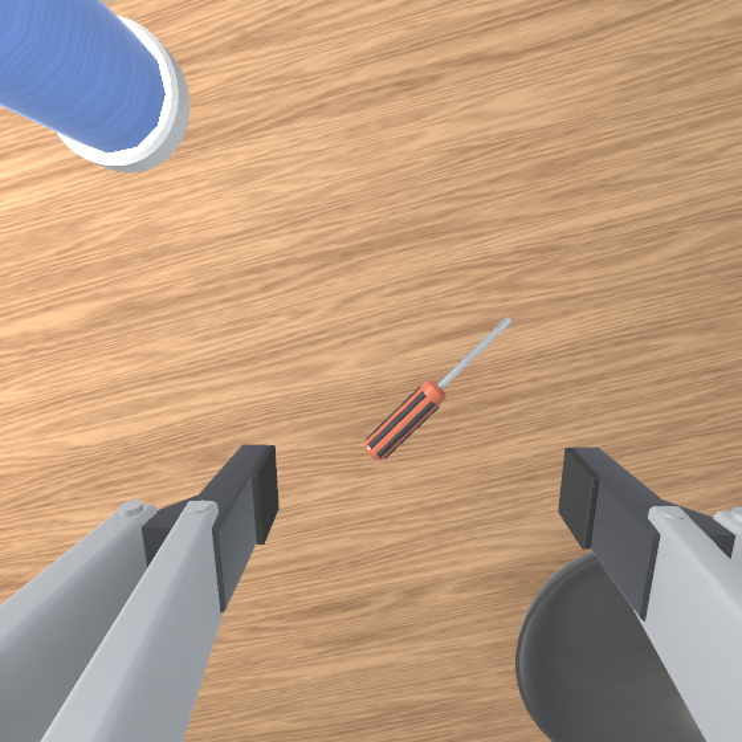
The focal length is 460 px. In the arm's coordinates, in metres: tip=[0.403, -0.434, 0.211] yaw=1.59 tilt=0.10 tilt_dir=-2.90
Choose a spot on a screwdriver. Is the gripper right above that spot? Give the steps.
Screwdriver: at (419, 406)
Going straight down, the gripper lands at: (405, 375)
Gap right in the image ≈ 0.010 m
Gap up in the image ≈ -0.018 m
Image right, in the arm's axes = (cos(yaw), sin(yaw)) = (cos(1.59), sin(1.59)) = (-0.019, 1.000)
Image up, in the arm's axes = (-sin(yaw), cos(yaw)) = (-1.000, -0.019)
Move = gap right × image right + gap up × image up = 0.010 × (-0.019, 1.000) + (-0.018) × (-1.000, -0.019) = (0.018, 0.010) m
New position = tip + move = (0.403, -0.434) + (0.018, 0.010) = (0.421, -0.424) m
Distance to move = √(0.018² + 0.010²) = 0.021 m
Lined up (within 0.02 m)? 0.021 ≥ 0.02, so no
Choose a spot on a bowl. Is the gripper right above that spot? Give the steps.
Bowl: at (595, 665)
Going straight down, the gripper lands at: (405, 375)
Gap right in the image ≈ 0.148 m
Gap up in the image ≈ -0.223 m
Image right, in the arm's axes = (cos(yaw), sin(yaw)) = (cos(1.59), sin(1.59)) = (-0.019, 1.000)
Image up, in the arm's axes = (-sin(yaw), cos(yaw)) = (-1.000, -0.019)
Move = gap right × image right + gap up × image up = 0.148 × (-0.019, 1.000) + (-0.223) × (-1.000, -0.019) = (0.220, 0.152) m
New position = tip + move = (0.403, -0.434) + (0.220, 0.152) = (0.623, -0.282) m
Distance to move = √(0.220² + 0.152²) = 0.267 m
Lined up (within 0.02 m)? 0.267 ≥ 0.02, so no
